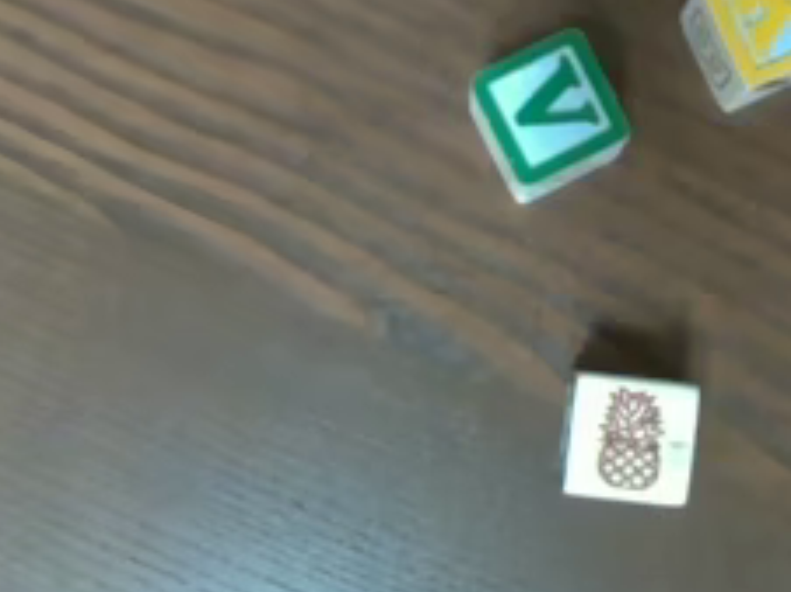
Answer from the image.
Estimate the pineapple block at (628, 429)'s real width, not how big it looks in the image. In metres, please. No need to be exact.
0.03
what is distance of the pineapple block at (628, 429) to the camera
In metres, please. No need to be exact.
0.28
